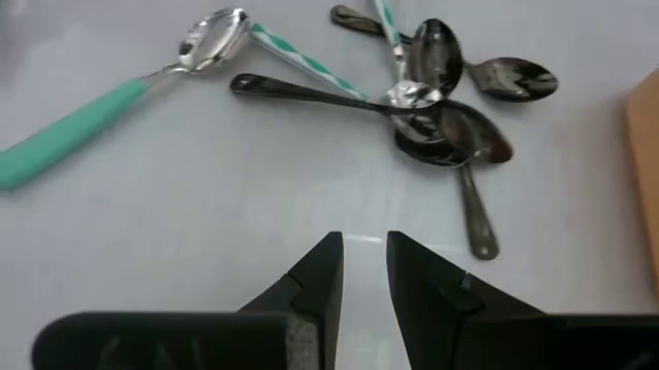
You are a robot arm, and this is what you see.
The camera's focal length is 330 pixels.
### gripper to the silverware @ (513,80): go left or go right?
Right

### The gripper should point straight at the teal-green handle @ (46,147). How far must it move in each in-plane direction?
183 millimeters left; 8 millimeters up

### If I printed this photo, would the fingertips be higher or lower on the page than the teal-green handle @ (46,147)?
Lower

